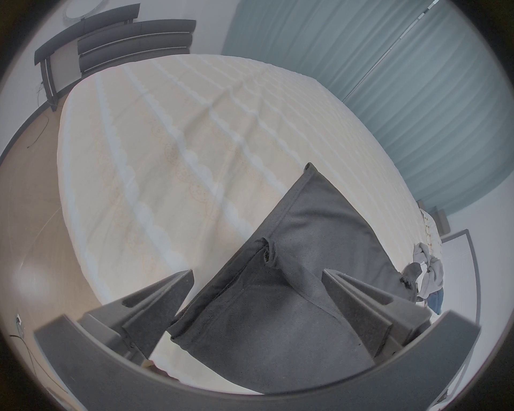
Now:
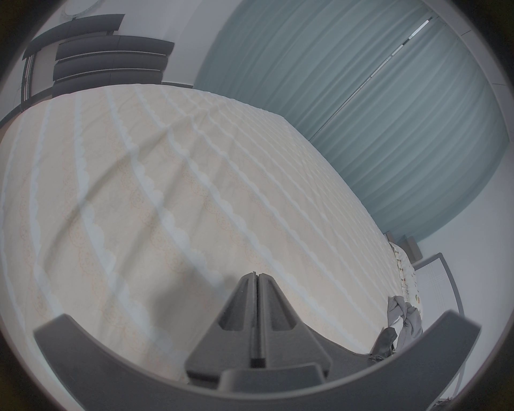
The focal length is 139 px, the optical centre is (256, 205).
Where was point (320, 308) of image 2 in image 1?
[358, 201]
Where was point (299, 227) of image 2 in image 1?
[338, 150]
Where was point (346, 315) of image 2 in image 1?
[378, 221]
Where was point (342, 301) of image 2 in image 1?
[374, 210]
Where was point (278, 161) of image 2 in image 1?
[318, 110]
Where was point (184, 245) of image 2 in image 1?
[274, 136]
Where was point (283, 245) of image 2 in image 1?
[329, 154]
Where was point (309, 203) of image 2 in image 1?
[345, 140]
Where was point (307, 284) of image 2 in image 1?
[348, 182]
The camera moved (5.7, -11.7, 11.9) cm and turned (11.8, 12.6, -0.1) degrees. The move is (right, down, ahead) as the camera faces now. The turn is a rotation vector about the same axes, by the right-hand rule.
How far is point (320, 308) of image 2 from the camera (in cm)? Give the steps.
Match in image 1: (358, 201)
Lens distortion: too large to triangulate
Depth: about 18.2 cm
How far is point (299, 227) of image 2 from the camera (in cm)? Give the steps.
Match in image 1: (338, 150)
Lens distortion: too large to triangulate
Depth: about 26.7 cm
